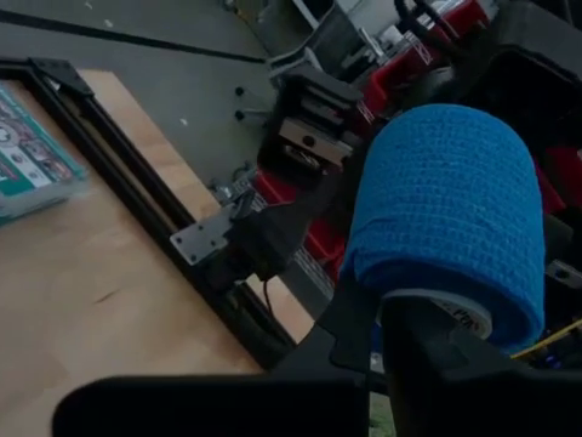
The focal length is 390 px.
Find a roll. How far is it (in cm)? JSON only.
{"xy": [450, 206], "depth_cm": 9.1}
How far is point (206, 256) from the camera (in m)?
0.57
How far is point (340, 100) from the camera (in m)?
0.17
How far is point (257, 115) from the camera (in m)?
3.28
